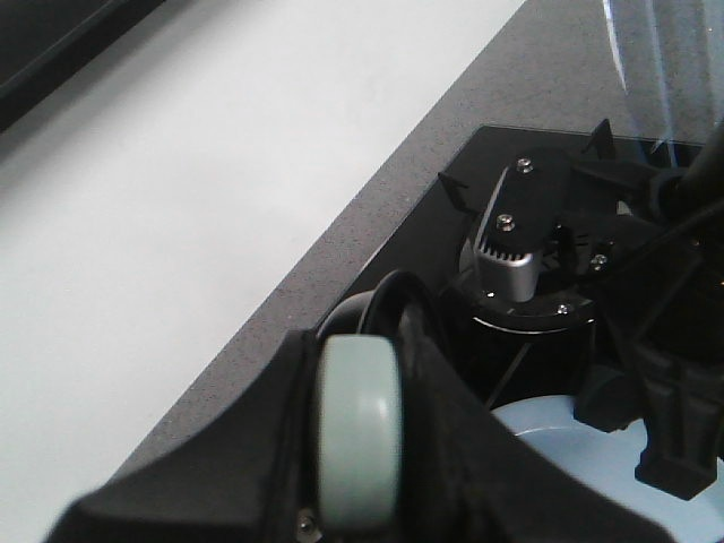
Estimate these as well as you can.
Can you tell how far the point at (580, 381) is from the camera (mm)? ~309mm
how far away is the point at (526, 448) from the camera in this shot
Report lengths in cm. ~7.7cm
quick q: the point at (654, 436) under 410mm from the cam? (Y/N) Y
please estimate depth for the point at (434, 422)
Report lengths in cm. ~8.4cm
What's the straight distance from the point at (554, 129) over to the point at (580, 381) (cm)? ~37.9cm
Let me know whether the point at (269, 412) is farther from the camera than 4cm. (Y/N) Y
